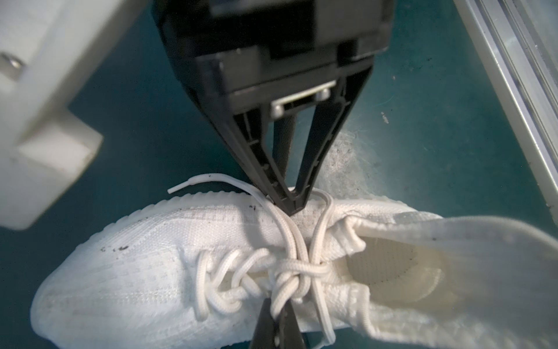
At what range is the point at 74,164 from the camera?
0.174 ft

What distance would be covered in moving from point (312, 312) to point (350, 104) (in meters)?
0.093

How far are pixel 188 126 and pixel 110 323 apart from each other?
0.131 metres

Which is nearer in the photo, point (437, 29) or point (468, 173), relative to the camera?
point (468, 173)

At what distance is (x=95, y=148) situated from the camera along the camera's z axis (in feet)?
0.200

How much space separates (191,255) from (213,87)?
3.49 inches

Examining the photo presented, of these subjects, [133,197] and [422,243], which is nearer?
[422,243]

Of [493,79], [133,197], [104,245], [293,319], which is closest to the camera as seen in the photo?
[293,319]

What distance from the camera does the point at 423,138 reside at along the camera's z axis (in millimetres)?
183

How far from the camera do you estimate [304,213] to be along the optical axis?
12.1 cm

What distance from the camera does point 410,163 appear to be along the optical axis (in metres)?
0.178

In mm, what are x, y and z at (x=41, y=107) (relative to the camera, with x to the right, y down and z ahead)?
(-53, -17, 44)

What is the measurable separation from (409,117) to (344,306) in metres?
0.177

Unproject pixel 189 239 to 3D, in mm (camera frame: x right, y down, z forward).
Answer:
(-49, 28, 112)

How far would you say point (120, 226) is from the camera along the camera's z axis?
0.119m

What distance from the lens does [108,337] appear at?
102mm

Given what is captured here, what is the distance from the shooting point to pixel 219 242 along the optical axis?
113 mm

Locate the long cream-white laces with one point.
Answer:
(298, 241)
